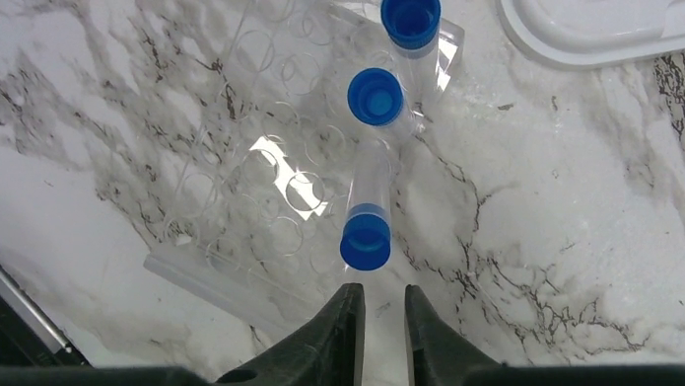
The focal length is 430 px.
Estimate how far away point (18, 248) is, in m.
0.22
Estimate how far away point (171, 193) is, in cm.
20.1
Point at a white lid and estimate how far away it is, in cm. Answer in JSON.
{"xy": [578, 34], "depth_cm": 15.6}
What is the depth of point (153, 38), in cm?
19.0
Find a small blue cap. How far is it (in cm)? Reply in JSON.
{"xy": [374, 93], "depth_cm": 9.9}
